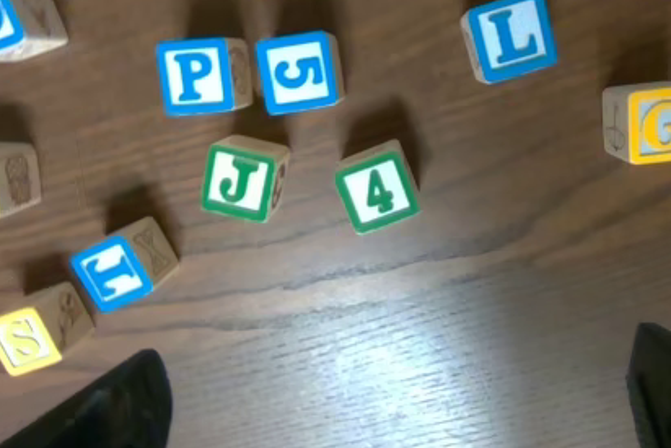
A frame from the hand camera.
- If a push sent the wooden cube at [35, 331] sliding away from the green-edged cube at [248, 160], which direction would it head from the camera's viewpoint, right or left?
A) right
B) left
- B
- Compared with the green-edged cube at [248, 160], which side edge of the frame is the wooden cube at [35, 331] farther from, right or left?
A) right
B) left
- A
